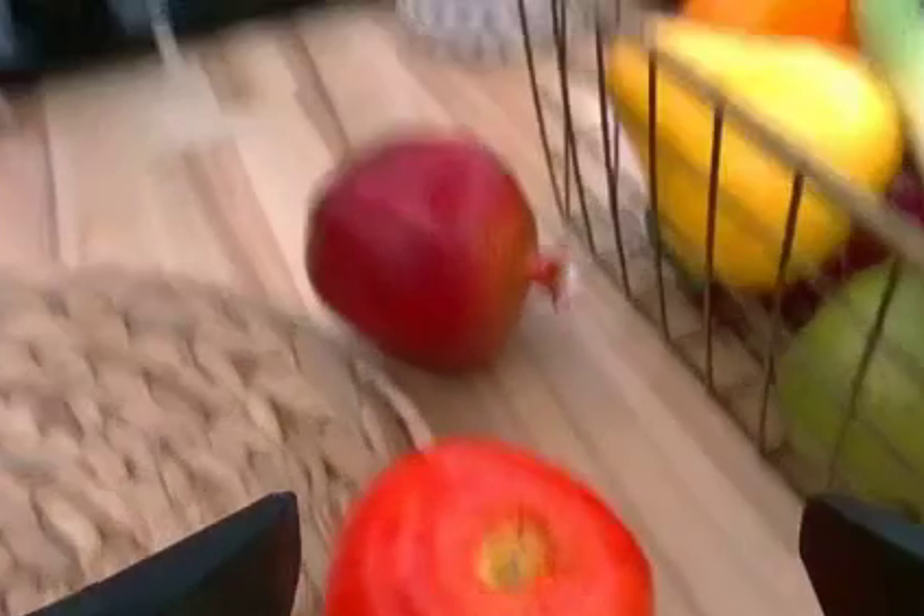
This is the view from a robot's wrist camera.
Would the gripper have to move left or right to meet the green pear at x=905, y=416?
right

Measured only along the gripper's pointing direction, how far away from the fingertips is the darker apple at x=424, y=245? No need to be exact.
12 centimeters

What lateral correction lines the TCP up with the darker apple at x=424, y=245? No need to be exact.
left by 3 centimeters

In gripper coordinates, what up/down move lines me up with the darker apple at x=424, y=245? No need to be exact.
up by 2 centimeters

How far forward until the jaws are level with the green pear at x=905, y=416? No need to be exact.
7 centimeters

